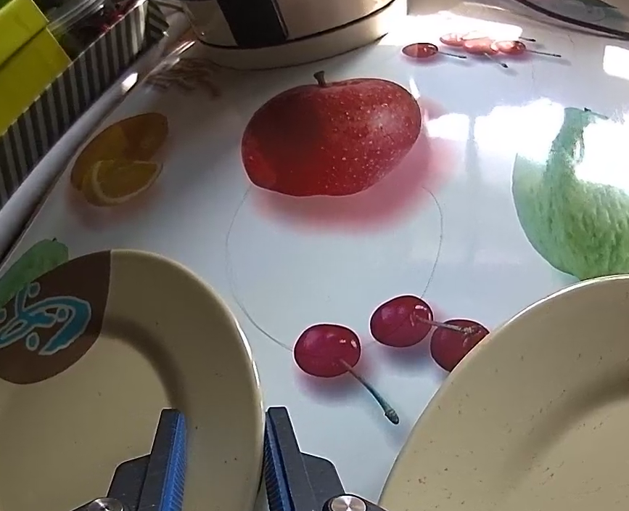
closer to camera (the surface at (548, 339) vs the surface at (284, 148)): the surface at (548, 339)
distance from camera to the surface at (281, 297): 0.151 m
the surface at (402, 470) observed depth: 0.094 m
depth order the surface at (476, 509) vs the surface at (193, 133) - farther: the surface at (193, 133)
